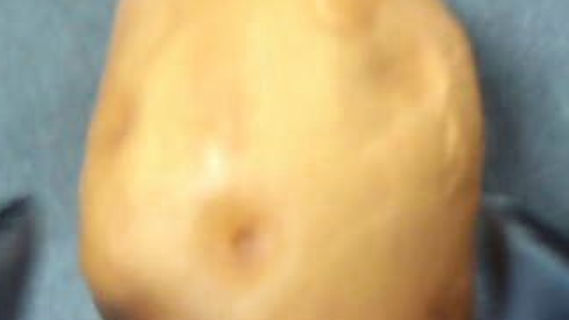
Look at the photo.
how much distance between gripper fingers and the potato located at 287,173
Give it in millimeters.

40 millimeters

